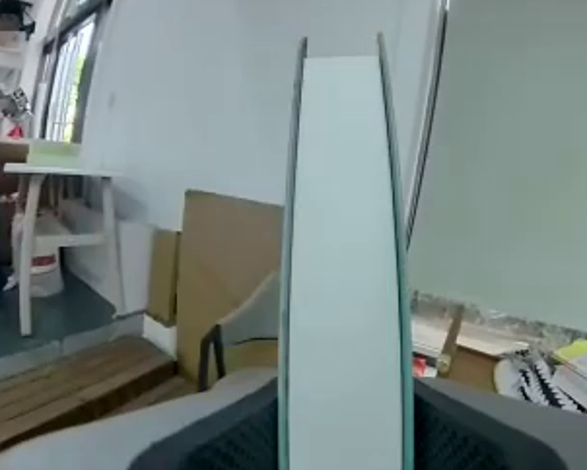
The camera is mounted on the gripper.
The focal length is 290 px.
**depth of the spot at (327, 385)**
0.076 m

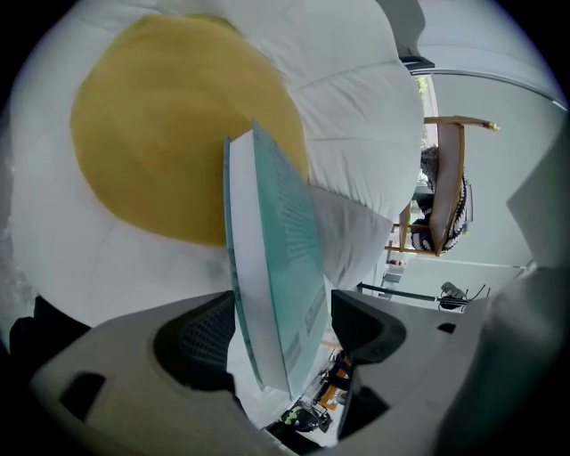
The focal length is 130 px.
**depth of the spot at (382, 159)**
0.274 m

